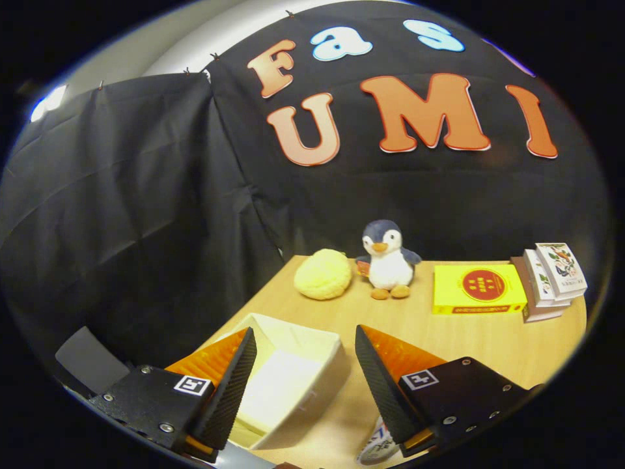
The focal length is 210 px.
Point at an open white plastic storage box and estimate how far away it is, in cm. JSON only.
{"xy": [294, 378], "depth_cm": 35.8}
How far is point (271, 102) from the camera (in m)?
0.705
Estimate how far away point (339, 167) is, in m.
0.728
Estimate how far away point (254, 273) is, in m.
1.105
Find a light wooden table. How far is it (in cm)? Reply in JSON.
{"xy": [463, 345], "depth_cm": 29.6}
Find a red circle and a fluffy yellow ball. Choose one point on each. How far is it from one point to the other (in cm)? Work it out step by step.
Red circle: at (478, 289), depth ≈ 37.6 cm
Fluffy yellow ball: at (323, 274), depth ≈ 54.1 cm
Gap across the image ≈ 38.0 cm
Depth gap = 54.1 - 37.6 = 16.5 cm
Total distance = √(gap across the image² + depth gap²) = √(38.0² + 16.5²) = 41.4 cm
